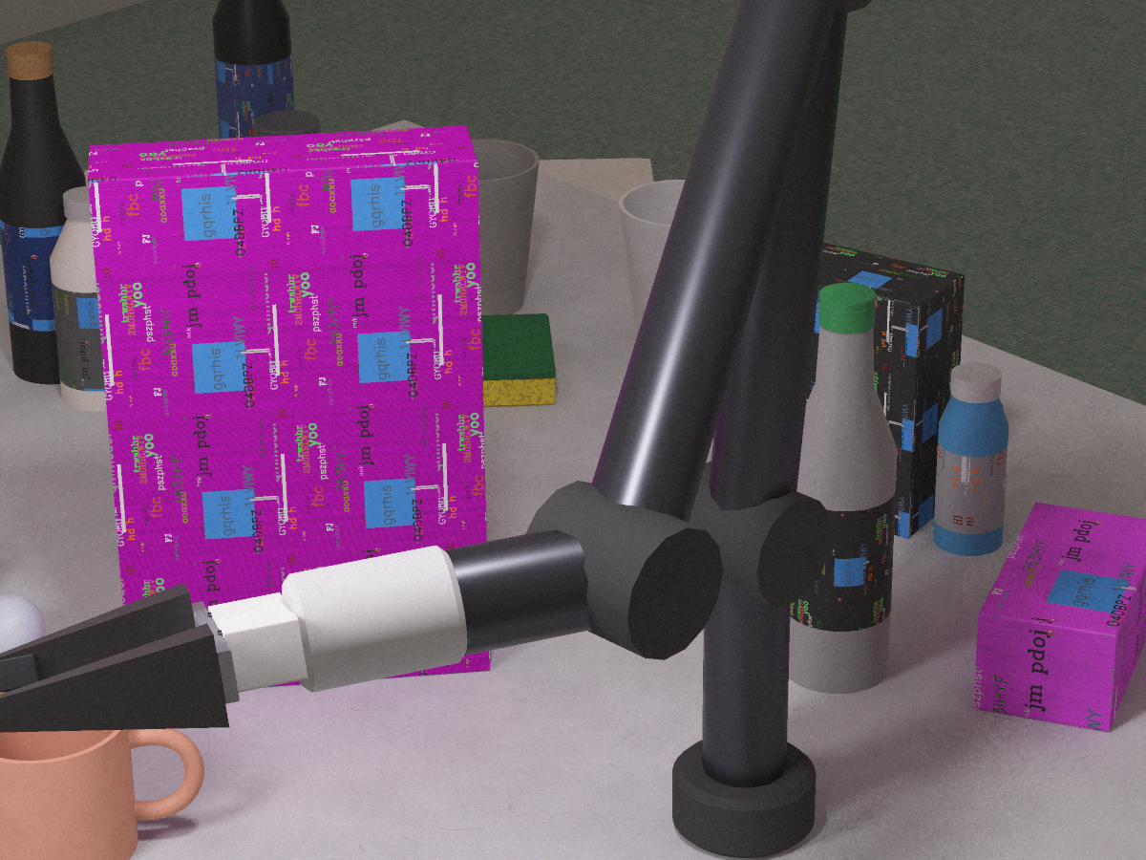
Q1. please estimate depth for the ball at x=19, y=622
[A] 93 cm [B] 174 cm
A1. [B] 174 cm

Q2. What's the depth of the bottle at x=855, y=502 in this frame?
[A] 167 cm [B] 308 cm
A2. [A] 167 cm

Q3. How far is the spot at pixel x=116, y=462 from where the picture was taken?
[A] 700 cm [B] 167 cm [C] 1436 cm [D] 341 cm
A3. [B] 167 cm

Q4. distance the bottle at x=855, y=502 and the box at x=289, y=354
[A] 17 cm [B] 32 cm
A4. [B] 32 cm

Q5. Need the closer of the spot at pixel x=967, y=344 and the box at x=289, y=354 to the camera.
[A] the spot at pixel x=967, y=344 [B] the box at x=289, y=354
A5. [B] the box at x=289, y=354

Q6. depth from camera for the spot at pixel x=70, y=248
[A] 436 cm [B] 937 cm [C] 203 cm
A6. [C] 203 cm

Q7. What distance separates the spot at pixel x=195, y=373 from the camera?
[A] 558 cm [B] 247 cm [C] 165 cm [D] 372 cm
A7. [C] 165 cm

